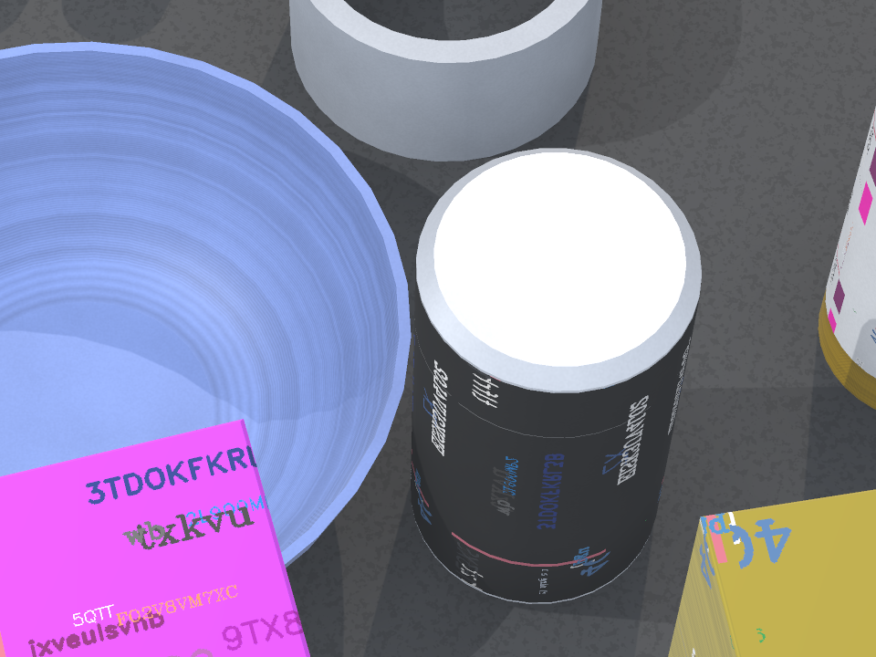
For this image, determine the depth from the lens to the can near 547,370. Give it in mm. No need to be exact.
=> 604
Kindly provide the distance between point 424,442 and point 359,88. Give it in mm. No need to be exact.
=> 134
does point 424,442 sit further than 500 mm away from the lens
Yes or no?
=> Yes
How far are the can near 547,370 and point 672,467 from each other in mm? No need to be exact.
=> 134
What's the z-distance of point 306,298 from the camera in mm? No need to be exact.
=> 730
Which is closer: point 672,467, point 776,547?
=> point 776,547
